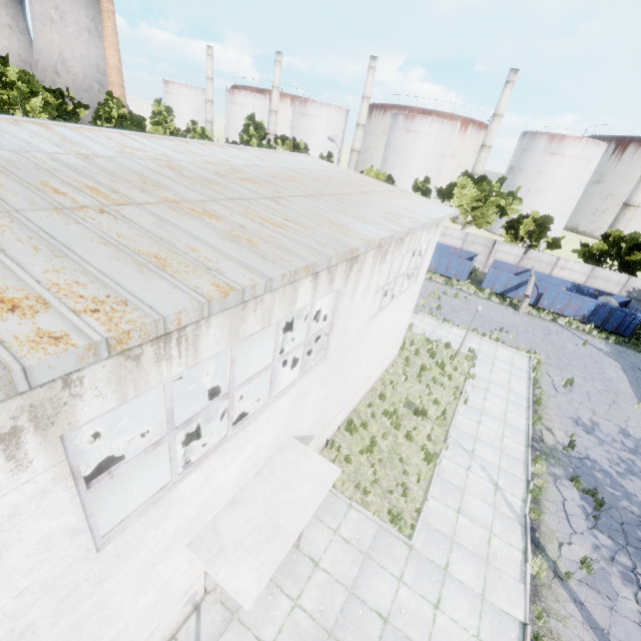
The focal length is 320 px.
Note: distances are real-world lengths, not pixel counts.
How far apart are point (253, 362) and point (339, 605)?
9.72 metres

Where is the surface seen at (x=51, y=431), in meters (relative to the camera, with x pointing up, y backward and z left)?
(-0.98, -2.85, 2.39)

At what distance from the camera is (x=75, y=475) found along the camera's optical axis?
130 inches

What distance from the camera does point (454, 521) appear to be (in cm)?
1024

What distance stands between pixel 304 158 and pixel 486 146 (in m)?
57.5

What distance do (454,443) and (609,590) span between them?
5539 millimetres

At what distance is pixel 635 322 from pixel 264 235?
109 ft

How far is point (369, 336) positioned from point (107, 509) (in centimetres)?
909

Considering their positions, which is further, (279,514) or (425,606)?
(425,606)

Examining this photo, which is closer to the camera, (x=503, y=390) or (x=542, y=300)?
(x=503, y=390)

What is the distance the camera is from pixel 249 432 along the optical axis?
6.17 meters

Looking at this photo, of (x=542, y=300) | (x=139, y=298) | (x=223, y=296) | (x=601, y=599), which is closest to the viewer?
(x=139, y=298)

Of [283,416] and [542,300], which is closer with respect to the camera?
[283,416]

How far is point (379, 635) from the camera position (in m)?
7.51

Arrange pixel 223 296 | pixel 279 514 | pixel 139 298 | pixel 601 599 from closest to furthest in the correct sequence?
pixel 139 298 < pixel 223 296 < pixel 279 514 < pixel 601 599

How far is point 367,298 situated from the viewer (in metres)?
9.20

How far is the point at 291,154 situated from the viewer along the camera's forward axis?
15.4 meters

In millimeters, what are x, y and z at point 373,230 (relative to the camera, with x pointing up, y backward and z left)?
(2064, -7379, -1211)

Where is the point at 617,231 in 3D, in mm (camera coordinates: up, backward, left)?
(9006, -32562, -30171)

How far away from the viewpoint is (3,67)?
29.5 meters

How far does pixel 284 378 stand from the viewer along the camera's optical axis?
1473 centimetres

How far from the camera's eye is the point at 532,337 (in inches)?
926

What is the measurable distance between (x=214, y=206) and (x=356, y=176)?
1061 centimetres
